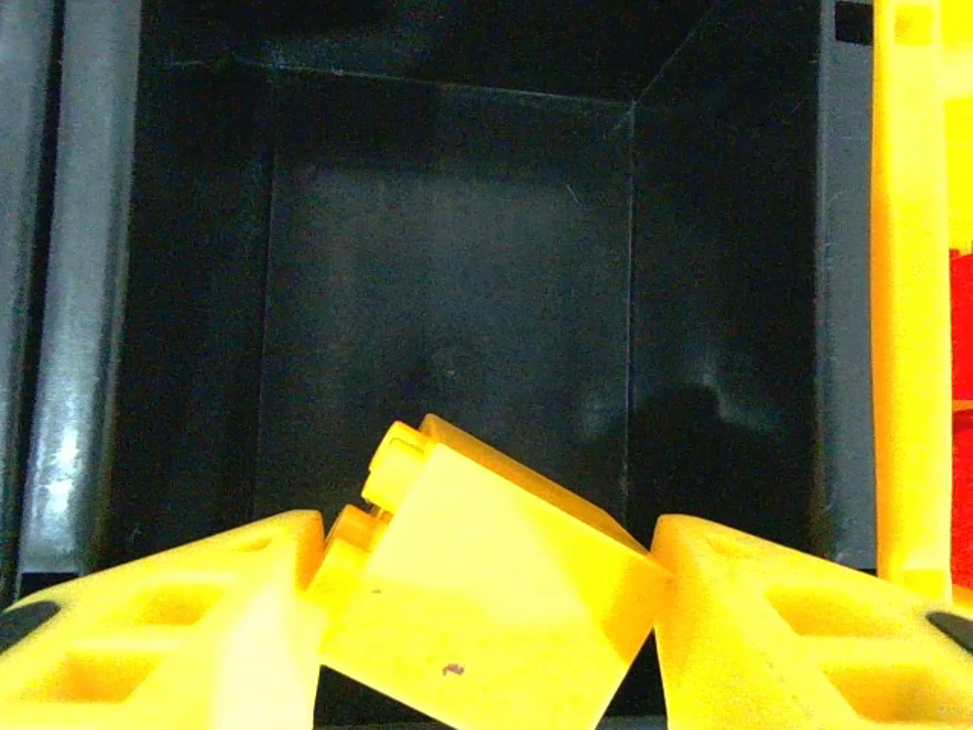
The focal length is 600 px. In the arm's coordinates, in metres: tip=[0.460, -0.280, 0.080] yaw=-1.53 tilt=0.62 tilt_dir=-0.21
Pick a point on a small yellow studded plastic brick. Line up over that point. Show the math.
Small yellow studded plastic brick: pixel (502, 624)
Going straight down, the gripper lands at: (490, 547)
Offset right in the image ≈ 0.000 m
Offset up in the image ≈ -0.007 m
Image right, in the arm's axes = (cos(yaw), sin(yaw)) = (cos(-1.53), sin(-1.53)) = (0.041, -0.999)
Image up, in the arm's axes = (-sin(yaw), cos(yaw)) = (0.999, 0.041)
Move = offset right × image right + offset up × image up = 0.000 × (0.041, -0.999) + (-0.007) × (0.999, 0.041) = (-0.007, 0.000) m
New position = tip + move = (0.460, -0.280) + (-0.007, 0.000) = (0.453, -0.280) m
Distance to move = √((-0.007)² + 0.000²) = 0.007 m
Lined up already (within 0.02 m)? 0.007 < 0.02, so yes
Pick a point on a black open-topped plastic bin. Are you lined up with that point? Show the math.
Black open-topped plastic bin: pixel (458, 304)
Going straight down, the gripper lands at: (490, 547)
Offset right in the image ≈ 0.001 m
Offset up in the image ≈ 0.050 m
Image right, in the arm's axes = (cos(yaw), sin(yaw)) = (cos(-1.53), sin(-1.53)) = (0.041, -0.999)
Image up, in the arm's axes = (-sin(yaw), cos(yaw)) = (0.999, 0.041)
Move = offset right × image right + offset up × image up = 0.001 × (0.041, -0.999) + 0.050 × (0.999, 0.041) = (0.050, 0.001) m
New position = tip + move = (0.460, -0.280) + (0.050, 0.001) = (0.510, -0.279) m
Distance to move = √(0.050² + 0.001²) = 0.050 m
Lined up (within 0.02 m)? 0.050 ≥ 0.02, so no
